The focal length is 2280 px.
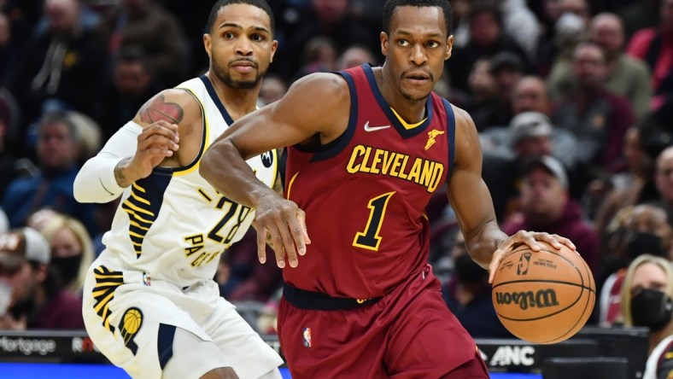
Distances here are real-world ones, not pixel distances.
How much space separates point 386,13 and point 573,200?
8.40 metres

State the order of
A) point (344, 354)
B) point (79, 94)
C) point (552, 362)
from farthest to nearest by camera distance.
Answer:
point (79, 94)
point (552, 362)
point (344, 354)

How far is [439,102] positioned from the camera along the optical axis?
31.9 feet

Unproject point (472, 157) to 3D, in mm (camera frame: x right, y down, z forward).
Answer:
(577, -136, 9656)

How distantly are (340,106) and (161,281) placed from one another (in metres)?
1.36

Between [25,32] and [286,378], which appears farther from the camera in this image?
[25,32]

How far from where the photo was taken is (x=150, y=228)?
9.80m

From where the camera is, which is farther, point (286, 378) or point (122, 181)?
point (286, 378)

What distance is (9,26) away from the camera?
26156mm

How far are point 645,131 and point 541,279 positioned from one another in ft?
29.5

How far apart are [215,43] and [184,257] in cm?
110

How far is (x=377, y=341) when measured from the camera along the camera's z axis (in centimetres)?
928

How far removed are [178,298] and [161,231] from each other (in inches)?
11.9

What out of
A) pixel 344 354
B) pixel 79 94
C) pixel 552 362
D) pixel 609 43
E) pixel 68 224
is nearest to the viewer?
pixel 344 354

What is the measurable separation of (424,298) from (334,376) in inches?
19.4

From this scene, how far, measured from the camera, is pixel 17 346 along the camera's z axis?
45.2ft

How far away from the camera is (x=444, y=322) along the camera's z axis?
9.23 metres

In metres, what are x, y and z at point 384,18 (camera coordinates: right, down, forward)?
(0.20, -0.71, 9.43)

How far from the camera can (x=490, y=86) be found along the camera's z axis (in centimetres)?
2098

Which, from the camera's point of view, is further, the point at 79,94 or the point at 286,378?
the point at 79,94

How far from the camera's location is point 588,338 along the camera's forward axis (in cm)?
1262

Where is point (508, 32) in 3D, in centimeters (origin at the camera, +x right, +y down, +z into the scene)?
(173, -158, 2286)

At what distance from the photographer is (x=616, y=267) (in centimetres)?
1543
